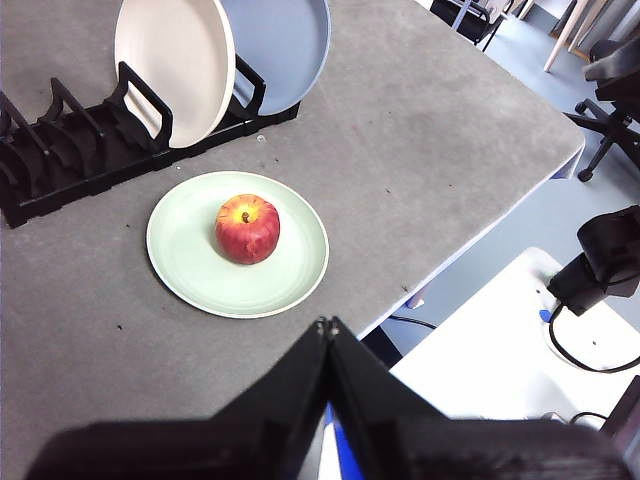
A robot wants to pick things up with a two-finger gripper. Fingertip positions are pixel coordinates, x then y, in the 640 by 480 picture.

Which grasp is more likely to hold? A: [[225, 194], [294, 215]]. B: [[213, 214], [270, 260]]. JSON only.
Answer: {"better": "B", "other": "slips"}

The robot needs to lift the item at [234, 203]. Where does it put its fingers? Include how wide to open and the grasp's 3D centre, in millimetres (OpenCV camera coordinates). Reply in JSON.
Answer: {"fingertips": [[206, 224], [285, 241]], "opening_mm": 90, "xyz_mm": [-92, -8, 520]}

